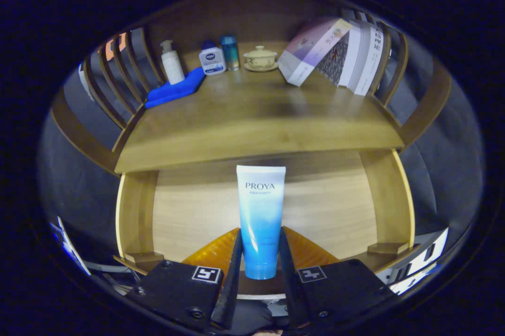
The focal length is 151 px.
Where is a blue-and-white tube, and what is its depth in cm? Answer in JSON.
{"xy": [261, 219], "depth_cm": 11.5}
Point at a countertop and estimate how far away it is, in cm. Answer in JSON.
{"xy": [258, 126], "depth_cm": 20.1}
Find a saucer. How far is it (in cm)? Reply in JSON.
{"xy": [262, 69], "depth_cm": 28.2}
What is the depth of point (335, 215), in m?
0.24
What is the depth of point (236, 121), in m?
0.21
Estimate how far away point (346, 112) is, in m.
0.22
